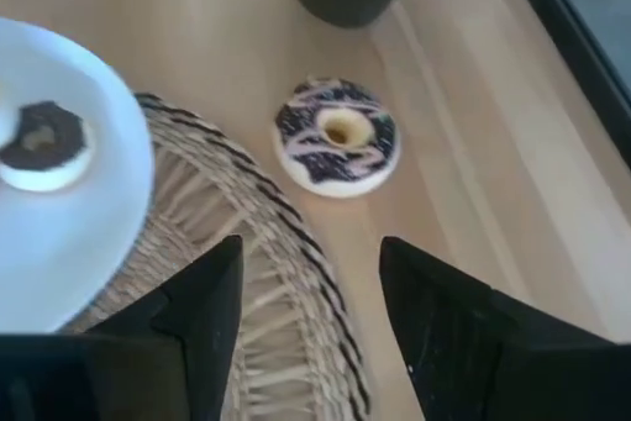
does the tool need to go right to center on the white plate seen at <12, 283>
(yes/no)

no

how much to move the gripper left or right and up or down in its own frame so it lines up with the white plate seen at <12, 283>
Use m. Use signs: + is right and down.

[-0.138, 0.051]

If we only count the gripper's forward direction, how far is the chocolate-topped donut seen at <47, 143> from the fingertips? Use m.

0.107

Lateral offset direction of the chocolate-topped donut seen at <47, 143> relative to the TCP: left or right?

left

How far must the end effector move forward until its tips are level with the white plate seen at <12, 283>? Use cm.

7.3

